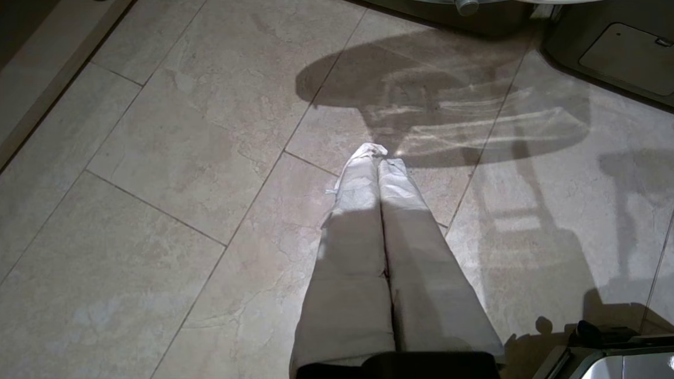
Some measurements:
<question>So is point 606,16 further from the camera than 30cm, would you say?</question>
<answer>Yes.</answer>
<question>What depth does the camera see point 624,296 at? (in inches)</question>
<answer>24.3in.</answer>
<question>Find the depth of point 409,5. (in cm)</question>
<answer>75.9cm.</answer>
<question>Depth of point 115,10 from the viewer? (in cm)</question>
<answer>81.9cm.</answer>
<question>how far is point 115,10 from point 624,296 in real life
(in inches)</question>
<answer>44.3in.</answer>
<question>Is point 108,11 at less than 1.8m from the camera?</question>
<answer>Yes.</answer>
